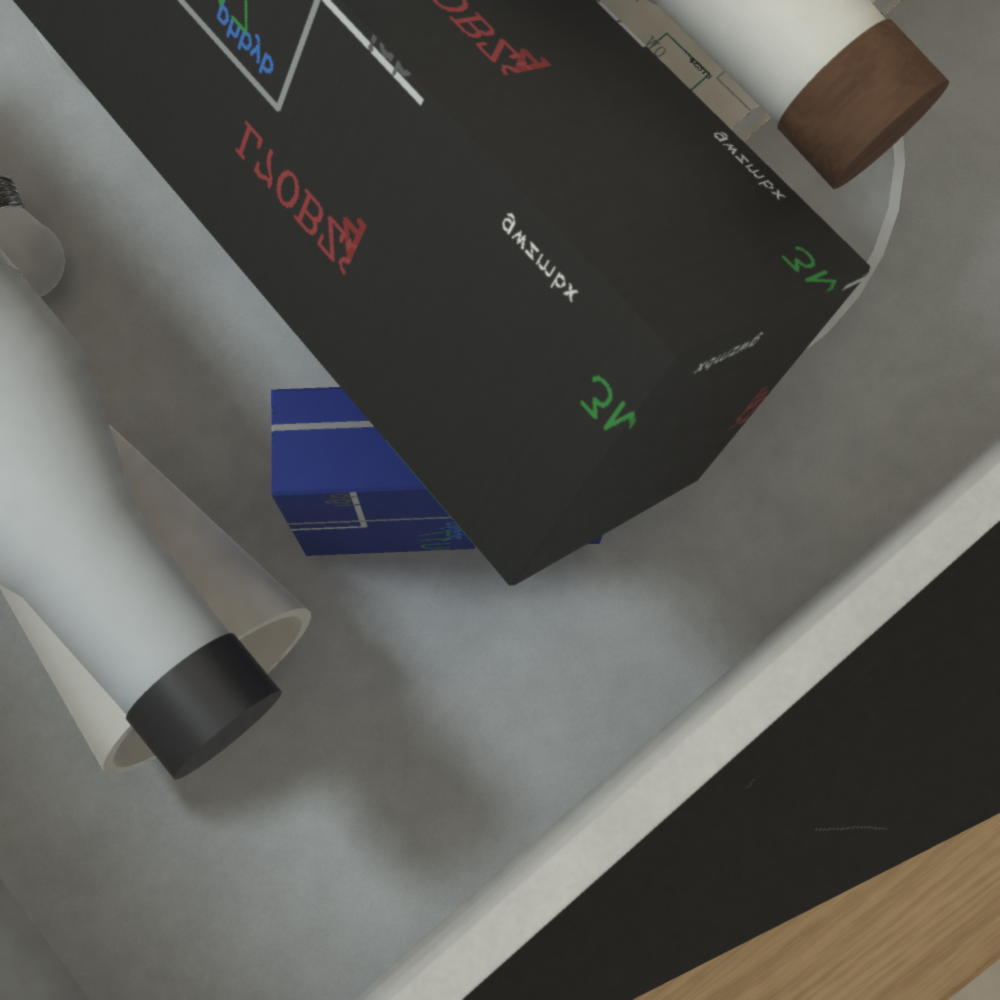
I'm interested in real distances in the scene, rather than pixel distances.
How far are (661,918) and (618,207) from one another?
0.210 metres

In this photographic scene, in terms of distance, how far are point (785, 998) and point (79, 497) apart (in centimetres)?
22.9

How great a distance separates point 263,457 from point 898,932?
8.80 inches

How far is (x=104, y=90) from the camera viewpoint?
0.330 metres

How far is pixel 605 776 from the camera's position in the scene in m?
0.390

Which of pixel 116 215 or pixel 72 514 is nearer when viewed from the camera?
pixel 72 514

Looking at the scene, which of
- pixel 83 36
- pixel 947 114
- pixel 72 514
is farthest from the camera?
pixel 947 114

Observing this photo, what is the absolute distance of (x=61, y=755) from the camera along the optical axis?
1.278ft

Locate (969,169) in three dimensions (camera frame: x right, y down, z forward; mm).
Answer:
(147, -104, 438)

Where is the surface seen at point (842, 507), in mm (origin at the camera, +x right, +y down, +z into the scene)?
(100, 2, 411)

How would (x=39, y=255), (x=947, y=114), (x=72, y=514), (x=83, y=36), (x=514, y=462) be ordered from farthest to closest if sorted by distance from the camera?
(x=947, y=114), (x=39, y=255), (x=83, y=36), (x=72, y=514), (x=514, y=462)

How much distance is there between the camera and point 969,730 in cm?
39.8

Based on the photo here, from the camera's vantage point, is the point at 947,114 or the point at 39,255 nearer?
the point at 39,255

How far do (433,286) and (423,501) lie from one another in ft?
0.276

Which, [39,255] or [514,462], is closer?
[514,462]

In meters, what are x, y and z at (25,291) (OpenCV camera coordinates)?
(-0.109, -0.048, 0.320)

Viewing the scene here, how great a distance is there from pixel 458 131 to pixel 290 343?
17.3 cm

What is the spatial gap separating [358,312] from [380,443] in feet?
0.169

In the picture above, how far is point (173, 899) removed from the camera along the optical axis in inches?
14.98

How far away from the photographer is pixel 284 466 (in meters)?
0.338

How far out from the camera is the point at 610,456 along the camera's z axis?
0.262 m

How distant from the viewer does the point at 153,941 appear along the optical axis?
1.239 ft

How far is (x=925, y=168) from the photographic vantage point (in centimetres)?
43.8
